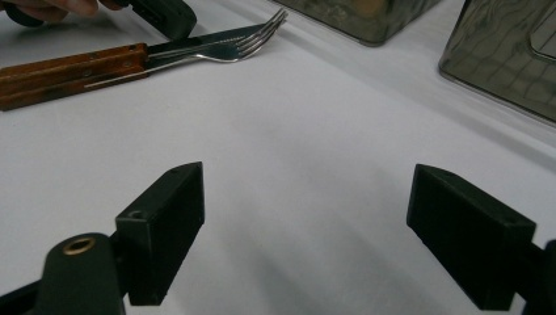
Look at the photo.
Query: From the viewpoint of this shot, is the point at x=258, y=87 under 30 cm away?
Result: Yes.
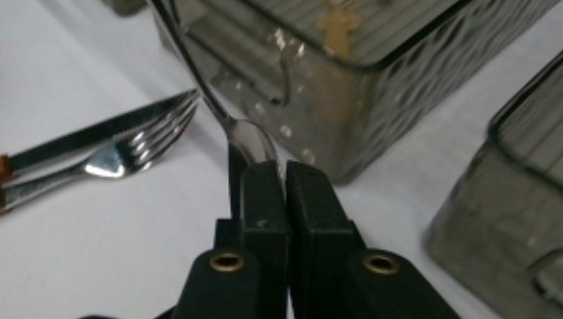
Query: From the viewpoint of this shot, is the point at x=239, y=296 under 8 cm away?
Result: Yes.
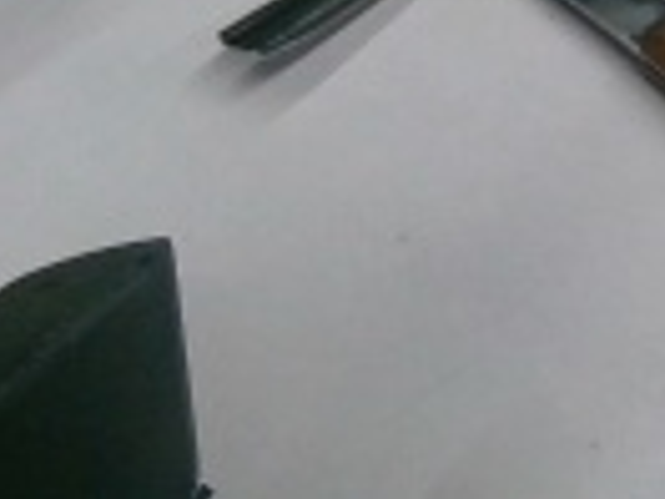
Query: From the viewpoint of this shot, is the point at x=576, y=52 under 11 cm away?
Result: No.
